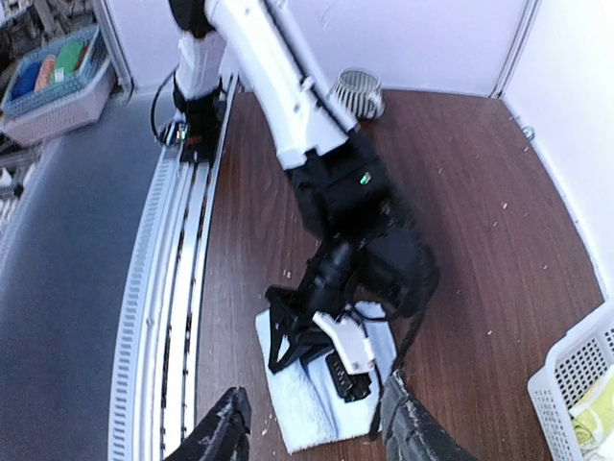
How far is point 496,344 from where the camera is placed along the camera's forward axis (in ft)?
1.308

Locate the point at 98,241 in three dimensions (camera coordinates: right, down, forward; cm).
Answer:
(-37.0, 2.2, 48.2)

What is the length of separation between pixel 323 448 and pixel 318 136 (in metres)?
0.350

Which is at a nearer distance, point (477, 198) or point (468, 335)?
point (468, 335)

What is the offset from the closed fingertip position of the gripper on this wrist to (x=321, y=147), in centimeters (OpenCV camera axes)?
(0.7, -12.1, 17.0)

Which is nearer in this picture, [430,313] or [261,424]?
[261,424]

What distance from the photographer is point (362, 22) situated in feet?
2.118

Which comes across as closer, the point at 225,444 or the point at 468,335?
the point at 225,444

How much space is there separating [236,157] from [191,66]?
0.214 meters

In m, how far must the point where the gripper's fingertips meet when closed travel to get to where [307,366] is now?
0.300

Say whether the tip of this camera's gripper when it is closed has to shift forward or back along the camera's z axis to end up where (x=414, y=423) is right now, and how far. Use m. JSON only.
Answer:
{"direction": "back", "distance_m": 0.025}

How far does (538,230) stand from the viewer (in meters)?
0.505

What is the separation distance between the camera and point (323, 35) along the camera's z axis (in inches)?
26.38

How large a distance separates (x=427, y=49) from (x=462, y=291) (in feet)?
1.995

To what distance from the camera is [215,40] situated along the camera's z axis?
35.2 cm

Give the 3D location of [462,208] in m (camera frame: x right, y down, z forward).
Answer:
(0.264, -0.034, 0.527)

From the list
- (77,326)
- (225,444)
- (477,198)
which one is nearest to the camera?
(225,444)

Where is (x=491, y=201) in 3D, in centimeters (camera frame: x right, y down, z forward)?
(33.3, -5.1, 53.9)

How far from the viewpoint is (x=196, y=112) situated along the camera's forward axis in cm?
55.1

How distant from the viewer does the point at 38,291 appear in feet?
1.394

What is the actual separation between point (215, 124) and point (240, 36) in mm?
392

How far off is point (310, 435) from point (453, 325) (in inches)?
9.66

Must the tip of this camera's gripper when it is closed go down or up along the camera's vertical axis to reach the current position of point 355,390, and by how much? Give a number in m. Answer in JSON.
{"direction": "down", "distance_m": 0.095}

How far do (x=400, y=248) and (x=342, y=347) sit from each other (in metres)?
0.109

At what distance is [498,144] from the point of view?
24.57 inches

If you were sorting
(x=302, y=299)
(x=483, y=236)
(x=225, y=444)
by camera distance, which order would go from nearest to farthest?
(x=225, y=444), (x=302, y=299), (x=483, y=236)

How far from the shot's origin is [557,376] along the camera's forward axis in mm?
363
